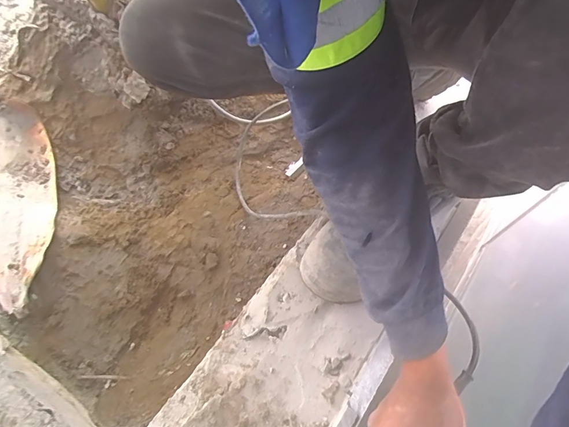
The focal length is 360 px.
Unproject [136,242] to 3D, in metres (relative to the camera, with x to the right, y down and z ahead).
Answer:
(-0.242, 0.047, 0.607)

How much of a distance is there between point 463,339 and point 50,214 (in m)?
0.658

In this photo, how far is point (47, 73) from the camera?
0.698 m

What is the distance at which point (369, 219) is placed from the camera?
286mm

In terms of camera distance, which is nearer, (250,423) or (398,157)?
(398,157)

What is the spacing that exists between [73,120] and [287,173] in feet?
1.350

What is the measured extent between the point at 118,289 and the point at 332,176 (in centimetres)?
44.6

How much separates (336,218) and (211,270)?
340mm

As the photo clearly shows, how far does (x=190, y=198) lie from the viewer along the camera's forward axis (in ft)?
2.192

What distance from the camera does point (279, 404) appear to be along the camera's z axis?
0.394m

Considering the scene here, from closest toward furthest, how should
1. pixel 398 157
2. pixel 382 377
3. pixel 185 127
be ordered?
1. pixel 398 157
2. pixel 382 377
3. pixel 185 127

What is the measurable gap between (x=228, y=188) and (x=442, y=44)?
432mm

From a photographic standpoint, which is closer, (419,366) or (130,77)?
(419,366)

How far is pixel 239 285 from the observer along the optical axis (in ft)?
1.900

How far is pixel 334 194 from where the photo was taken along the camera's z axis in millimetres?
293

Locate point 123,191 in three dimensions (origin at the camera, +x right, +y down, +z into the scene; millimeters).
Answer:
(-297, -41, 690)

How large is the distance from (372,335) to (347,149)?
256 mm

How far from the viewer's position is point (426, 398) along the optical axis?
0.985ft

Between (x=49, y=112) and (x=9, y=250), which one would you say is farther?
(x=49, y=112)

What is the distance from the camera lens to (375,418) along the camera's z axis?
0.329 m

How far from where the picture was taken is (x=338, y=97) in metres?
0.252

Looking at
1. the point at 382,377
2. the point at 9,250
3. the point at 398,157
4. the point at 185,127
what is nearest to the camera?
the point at 398,157

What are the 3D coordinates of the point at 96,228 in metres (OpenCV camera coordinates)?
(-0.313, 0.025, 0.626)
